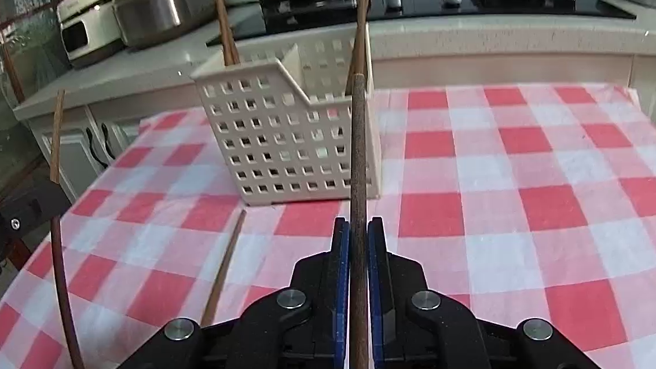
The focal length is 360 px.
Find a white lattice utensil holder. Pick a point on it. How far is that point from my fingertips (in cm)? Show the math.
Where the fingertips would meet: at (360, 241), depth ≈ 12.9 cm
White lattice utensil holder: at (279, 112), depth ≈ 29.2 cm
Ahead = object depth − fingertip depth = 29.2 − 12.9 = 16.3 cm
Right of the fingertips ≈ -6.6 cm
Down from the fingertips ≈ -6.2 cm
Straight-line distance = √(ahead² + right² + down²) = √(16.3² + (-6.6)² + (-6.2)²) = 18.6 cm
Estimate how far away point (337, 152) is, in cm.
31.1
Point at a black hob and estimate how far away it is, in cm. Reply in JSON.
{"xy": [530, 2], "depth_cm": 59.1}
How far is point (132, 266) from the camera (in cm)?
29.4
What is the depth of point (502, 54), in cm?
48.9
